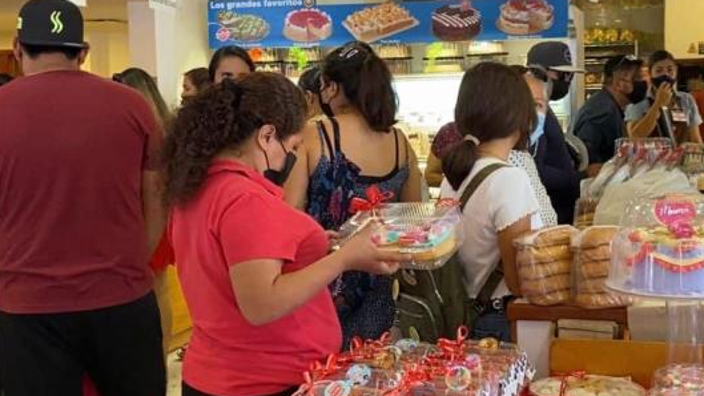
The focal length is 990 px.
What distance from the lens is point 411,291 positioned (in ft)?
9.18

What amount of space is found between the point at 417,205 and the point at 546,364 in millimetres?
529

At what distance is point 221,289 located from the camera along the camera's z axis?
218 cm

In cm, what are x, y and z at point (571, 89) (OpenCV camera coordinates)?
(202, -99, 897)

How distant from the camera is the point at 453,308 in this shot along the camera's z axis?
2777 millimetres

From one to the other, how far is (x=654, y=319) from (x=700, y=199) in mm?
397

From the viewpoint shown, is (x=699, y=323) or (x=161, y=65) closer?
(x=699, y=323)

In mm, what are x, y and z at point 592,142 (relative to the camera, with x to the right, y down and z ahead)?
(1511, -346, 6134)

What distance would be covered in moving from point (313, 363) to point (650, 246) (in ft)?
2.58

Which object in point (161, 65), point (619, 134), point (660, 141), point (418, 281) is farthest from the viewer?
point (161, 65)

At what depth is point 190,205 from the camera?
2.23 m

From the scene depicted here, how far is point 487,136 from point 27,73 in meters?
1.38

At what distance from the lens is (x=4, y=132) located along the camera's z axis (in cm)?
276

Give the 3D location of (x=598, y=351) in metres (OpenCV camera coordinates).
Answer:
(0.61, 0.38, 2.44)

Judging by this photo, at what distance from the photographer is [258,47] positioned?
9051mm

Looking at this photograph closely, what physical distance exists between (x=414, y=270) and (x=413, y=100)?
6084 millimetres

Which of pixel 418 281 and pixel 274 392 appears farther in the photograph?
pixel 418 281

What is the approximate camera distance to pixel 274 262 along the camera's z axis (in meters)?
2.08

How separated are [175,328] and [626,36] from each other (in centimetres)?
879

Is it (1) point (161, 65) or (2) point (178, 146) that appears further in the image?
(1) point (161, 65)

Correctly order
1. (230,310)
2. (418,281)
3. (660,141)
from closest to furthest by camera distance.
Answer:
(230,310) → (418,281) → (660,141)

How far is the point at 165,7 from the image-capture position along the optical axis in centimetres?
793

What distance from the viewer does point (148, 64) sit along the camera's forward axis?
11494mm
